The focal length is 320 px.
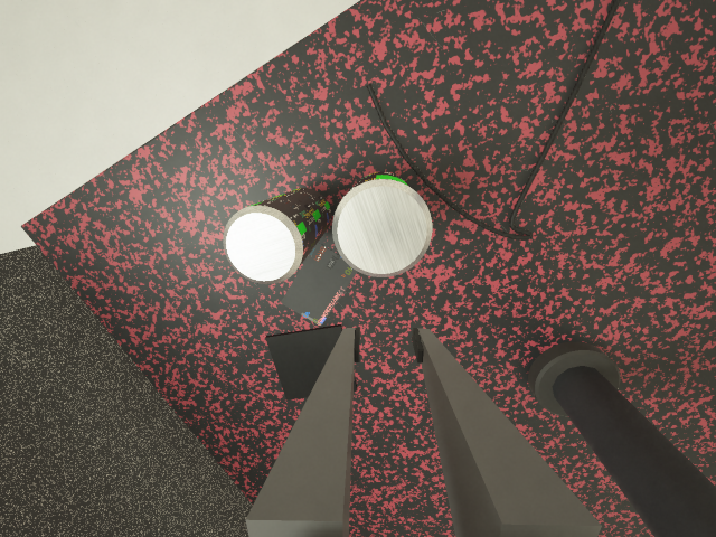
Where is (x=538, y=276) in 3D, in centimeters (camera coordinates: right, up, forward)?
(19.0, -0.9, 33.4)

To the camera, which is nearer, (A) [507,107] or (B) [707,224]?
(A) [507,107]

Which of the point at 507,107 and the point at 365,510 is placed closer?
the point at 507,107

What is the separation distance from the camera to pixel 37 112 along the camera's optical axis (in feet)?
3.94

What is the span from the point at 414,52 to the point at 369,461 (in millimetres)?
481

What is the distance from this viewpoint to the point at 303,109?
0.973 feet

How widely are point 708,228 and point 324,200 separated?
0.37 m

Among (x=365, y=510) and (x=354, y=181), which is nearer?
(x=354, y=181)

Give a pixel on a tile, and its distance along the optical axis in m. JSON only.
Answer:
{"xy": [302, 358], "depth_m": 0.382}

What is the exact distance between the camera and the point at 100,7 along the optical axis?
1.07 meters

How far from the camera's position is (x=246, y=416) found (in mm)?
423

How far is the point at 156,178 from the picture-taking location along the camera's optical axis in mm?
327

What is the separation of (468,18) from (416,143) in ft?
0.34

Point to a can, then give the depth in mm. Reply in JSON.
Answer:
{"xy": [382, 226], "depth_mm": 205}

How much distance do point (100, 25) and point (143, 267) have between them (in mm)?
1283

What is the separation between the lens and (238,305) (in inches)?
14.54

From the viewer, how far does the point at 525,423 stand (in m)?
0.40

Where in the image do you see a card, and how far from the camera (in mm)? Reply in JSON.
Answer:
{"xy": [319, 284], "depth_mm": 353}

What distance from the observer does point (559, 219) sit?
12.36 inches

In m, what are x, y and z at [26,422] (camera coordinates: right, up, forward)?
(-0.415, -0.192, 0.397)
